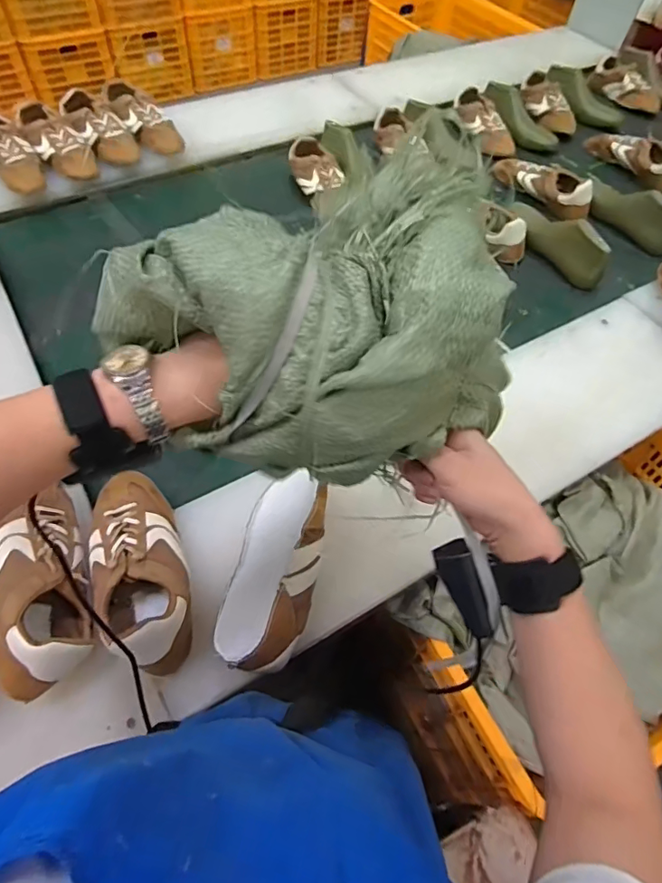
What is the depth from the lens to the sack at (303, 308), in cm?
32.7
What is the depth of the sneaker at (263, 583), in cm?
60.5
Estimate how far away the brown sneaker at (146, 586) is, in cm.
60.0
